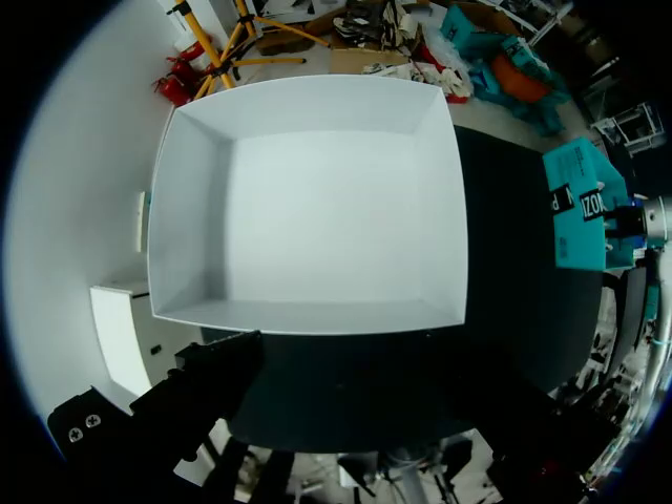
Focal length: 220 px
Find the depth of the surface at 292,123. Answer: About 30.9 centimeters from the camera.
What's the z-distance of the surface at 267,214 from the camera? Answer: That's 34.0 centimeters.
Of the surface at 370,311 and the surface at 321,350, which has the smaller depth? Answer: The nearer one is the surface at 370,311.
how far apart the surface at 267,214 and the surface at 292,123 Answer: Roughly 15.8 centimeters.
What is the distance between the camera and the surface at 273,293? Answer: Looks like 34.2 centimeters.
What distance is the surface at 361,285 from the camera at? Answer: The surface at 361,285 sits about 34.3 centimeters away.
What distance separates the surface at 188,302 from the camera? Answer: 28.2 centimeters, roughly.
